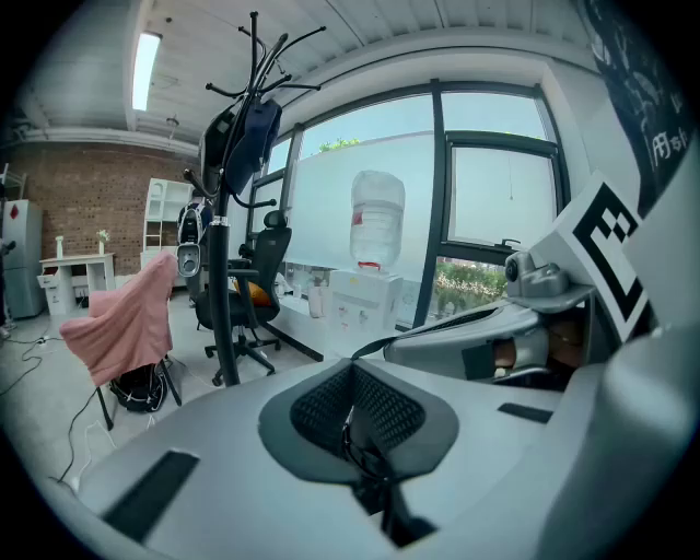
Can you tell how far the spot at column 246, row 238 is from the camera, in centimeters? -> 240.6 cm.
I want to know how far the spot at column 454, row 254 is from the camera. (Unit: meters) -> About 0.951 m from the camera.
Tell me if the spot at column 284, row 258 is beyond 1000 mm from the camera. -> Yes
